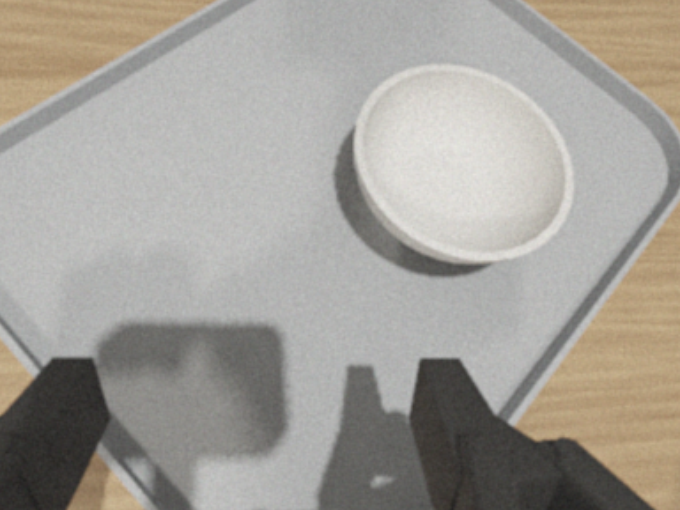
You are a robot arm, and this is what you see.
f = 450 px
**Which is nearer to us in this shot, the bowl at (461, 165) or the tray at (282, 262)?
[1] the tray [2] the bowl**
1

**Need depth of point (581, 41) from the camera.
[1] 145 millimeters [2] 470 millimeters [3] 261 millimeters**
3

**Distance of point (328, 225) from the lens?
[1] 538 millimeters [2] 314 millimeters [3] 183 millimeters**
3

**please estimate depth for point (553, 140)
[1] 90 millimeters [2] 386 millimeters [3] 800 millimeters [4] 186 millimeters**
4

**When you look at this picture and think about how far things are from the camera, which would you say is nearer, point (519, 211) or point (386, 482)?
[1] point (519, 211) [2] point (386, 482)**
2

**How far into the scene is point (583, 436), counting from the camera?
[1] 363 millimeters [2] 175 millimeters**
2

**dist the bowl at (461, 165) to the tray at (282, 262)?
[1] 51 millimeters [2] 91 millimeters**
2

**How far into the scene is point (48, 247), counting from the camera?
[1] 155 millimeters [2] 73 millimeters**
1

